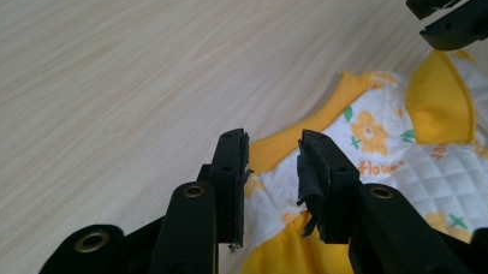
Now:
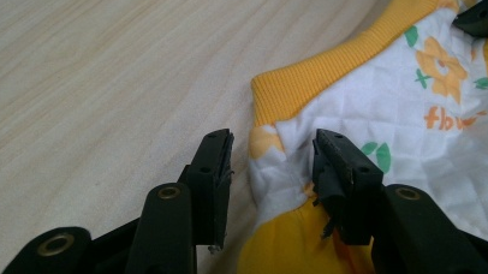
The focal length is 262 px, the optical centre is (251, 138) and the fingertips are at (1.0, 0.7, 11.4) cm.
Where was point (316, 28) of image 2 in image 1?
[294, 107]
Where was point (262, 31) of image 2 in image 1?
[256, 110]
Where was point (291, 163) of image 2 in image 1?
[271, 200]
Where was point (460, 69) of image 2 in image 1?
[383, 132]
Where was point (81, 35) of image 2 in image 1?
[128, 114]
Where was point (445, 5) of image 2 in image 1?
[372, 87]
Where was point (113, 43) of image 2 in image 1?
[151, 120]
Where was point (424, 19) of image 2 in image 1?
[357, 100]
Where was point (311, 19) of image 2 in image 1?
[291, 101]
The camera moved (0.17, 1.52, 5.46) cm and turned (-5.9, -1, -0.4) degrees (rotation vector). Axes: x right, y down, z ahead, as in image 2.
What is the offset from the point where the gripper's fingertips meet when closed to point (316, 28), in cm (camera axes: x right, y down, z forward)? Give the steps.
Match in image 1: (294, 107)
Lens distortion: small
Corrected for the turn = (294, 107) rotated by (5.9, 1, 0.4) degrees = (300, 79)
Parallax in y = 79 − 28 = 51 px
Pixels from centre = 79 − 138 = -59 px
Depth = (focal length × move down − pixels from centre × move ahead) ÷ parallax = (262 × 1.52 − (-59) × 5.46) ÷ 51 = (398.24 − (-322.14)) ÷ 51 = 720.38 ÷ 51 = 14.1 cm
Right of the camera = (x − centre x) × depth ÷ focal length = (316 − 251) × 14.1 ÷ 262 = 3.5 cm
Down from the camera = (y − centre y) × depth ÷ focal length = (28 − 138) × 14.1 ÷ 262 = -5.9 cm
Offset = (right, down, depth) − fingertips = (3.5, -5.9, 14.1) − (1.0, 0.7, 11.4) = (2.5, -6.6, 2.7) cm
Between the fingers? no
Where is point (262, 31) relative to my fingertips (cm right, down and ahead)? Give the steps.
Match in image 1: (256, 110)
Lens distortion: small
Corrected for the turn = (256, 110) rotated by (5.9, 1, 0.4) degrees = (261, 82)
Parallax in y = 82 − 31 = 51 px
Pixels from centre = 82 − 138 = -56 px
Depth = (focal length × move down − pixels from centre × move ahead) ÷ parallax = (262 × 1.52 − (-56) × 5.46) ÷ 51 = (398.24 − (-305.76)) ÷ 51 = 704 ÷ 51 = 13.8 cm
Right of the camera = (x − centre x) × depth ÷ focal length = (262 − 251) × 13.8 ÷ 262 = 0.6 cm
Down from the camera = (y − centre y) × depth ÷ focal length = (31 − 138) × 13.8 ÷ 262 = -5.6 cm
Offset = (right, down, depth) − fingertips = (0.6, -5.6, 13.8) − (1.0, 0.7, 11.4) = (-0.4, -6.3, 2.4) cm
Between the fingers? no
